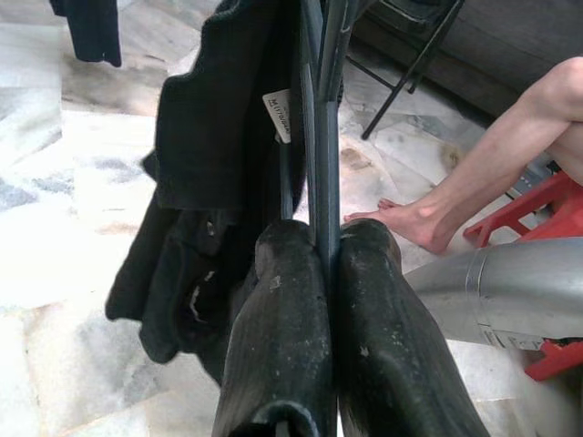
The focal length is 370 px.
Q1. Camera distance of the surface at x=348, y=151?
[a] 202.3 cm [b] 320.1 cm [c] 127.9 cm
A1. [c] 127.9 cm

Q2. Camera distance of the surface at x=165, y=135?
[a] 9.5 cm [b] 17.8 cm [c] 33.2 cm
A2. [b] 17.8 cm

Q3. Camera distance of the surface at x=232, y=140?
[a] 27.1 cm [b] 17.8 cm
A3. [b] 17.8 cm

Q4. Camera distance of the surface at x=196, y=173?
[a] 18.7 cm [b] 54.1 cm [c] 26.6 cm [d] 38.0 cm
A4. [a] 18.7 cm

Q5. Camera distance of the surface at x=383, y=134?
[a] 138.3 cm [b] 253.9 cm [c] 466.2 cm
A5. [a] 138.3 cm

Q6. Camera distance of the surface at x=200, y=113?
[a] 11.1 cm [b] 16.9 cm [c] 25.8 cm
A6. [b] 16.9 cm

